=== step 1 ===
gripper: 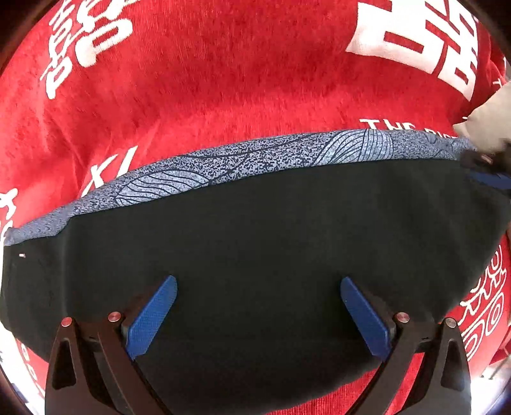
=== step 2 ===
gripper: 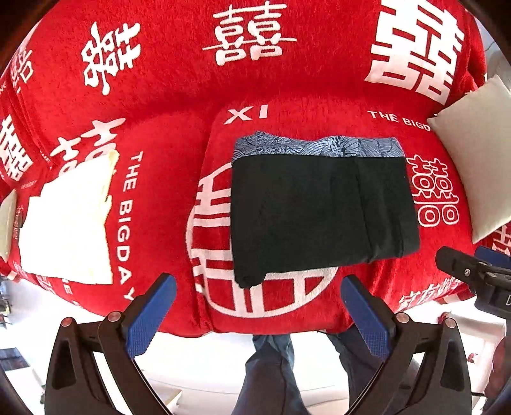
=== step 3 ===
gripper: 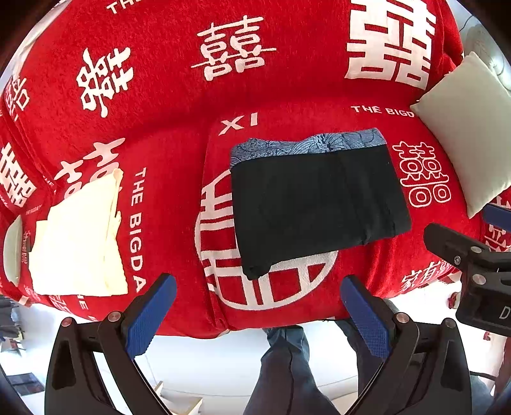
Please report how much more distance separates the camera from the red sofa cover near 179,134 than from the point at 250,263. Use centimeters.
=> 20.1 centimetres
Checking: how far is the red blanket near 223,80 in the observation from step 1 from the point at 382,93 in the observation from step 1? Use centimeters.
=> 19.9 centimetres
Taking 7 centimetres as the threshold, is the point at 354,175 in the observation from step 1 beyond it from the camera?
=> yep
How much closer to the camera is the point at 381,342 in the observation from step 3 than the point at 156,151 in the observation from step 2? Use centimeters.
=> 33.2 centimetres
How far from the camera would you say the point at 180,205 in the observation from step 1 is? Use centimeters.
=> 12.9 centimetres
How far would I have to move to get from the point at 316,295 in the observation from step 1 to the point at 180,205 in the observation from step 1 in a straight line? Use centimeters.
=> 10.4 centimetres
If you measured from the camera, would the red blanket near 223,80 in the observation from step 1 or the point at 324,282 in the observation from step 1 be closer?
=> the point at 324,282 in the observation from step 1
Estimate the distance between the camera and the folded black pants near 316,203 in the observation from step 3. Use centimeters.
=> 27.7 centimetres
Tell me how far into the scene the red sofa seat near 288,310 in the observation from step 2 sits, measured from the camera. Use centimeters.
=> 29.8 centimetres
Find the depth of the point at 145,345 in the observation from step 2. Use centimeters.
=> 6.8 centimetres
